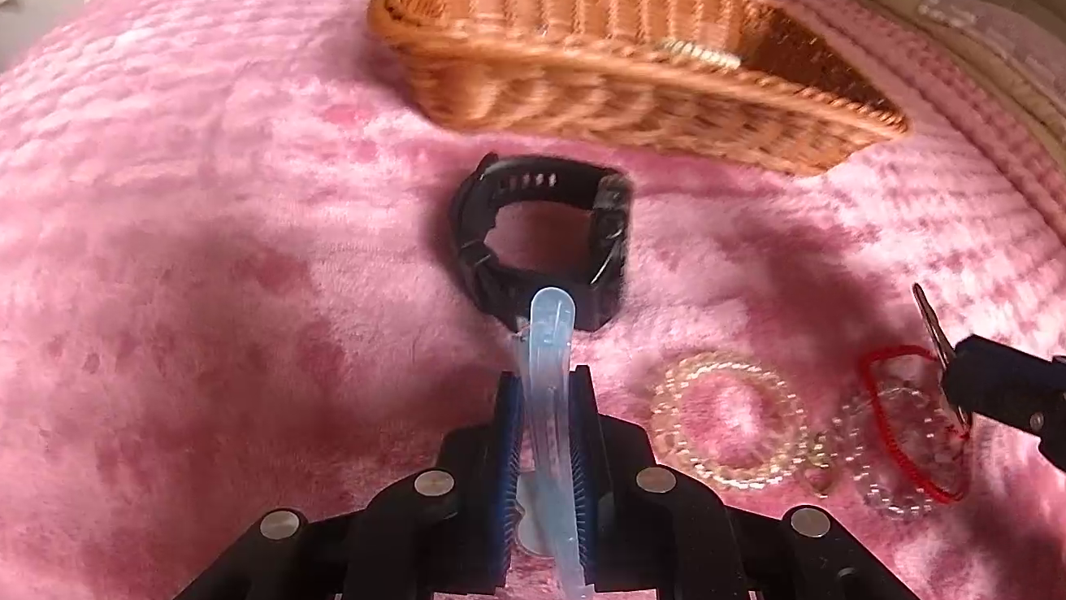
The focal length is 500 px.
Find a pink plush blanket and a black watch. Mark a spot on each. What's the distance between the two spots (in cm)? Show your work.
Pink plush blanket: at (179, 306), depth ≈ 13.0 cm
Black watch: at (504, 291), depth ≈ 14.6 cm
Gap across the image ≈ 10.7 cm
Depth gap = 14.6 − 13.0 = 1.6 cm
Distance = √(gap across the image² + depth gap²) = √(10.7² + 1.6²) = 10.8 cm
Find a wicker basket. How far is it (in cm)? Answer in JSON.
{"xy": [513, 37], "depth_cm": 17.1}
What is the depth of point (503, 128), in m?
0.227
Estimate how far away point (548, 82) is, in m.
0.194
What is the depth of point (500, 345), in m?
0.148
